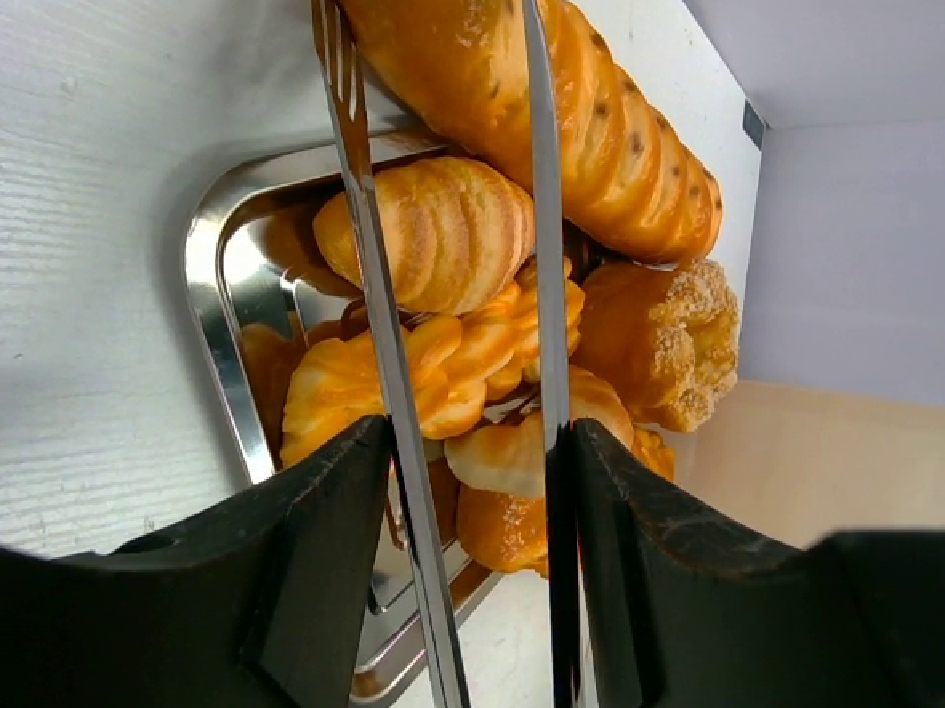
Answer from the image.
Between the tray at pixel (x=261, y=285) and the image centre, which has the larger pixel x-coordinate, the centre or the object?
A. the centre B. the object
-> A
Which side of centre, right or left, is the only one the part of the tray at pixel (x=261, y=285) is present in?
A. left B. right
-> A
